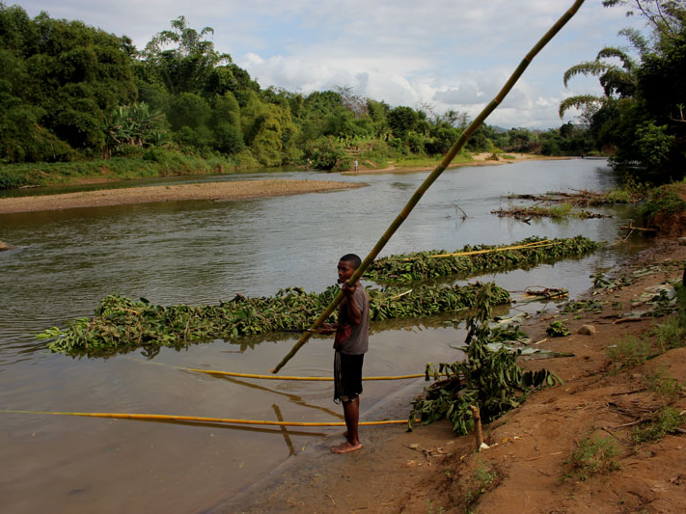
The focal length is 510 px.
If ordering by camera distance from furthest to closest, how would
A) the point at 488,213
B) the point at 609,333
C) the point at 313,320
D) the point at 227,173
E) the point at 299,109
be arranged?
the point at 299,109
the point at 227,173
the point at 488,213
the point at 313,320
the point at 609,333

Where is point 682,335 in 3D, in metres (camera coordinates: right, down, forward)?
(3.00, 0.69, 4.55)

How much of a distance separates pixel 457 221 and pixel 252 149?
126ft

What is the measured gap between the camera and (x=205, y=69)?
56522 mm

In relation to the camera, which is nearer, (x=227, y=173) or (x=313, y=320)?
(x=313, y=320)

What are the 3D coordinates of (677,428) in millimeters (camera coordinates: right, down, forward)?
(1927, 989, 2969)

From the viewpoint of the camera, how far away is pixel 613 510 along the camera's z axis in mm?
2473

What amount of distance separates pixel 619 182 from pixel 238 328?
2790cm

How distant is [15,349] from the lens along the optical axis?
6.83 m

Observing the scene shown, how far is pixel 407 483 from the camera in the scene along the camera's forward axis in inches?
137

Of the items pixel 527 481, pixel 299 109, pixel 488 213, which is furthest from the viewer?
pixel 299 109

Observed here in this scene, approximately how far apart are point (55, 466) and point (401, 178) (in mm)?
35980

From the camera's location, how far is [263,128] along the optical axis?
53.7 meters

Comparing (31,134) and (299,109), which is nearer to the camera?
(31,134)

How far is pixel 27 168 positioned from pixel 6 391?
108 ft

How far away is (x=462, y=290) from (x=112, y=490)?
20.4ft

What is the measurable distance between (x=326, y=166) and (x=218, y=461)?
45835 millimetres

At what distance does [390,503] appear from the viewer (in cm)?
327

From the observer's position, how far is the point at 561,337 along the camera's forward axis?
6.04 metres

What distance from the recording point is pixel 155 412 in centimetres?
512

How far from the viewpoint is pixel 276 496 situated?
12.0ft

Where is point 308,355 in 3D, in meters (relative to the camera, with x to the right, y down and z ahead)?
(-0.45, 1.28, 6.56)
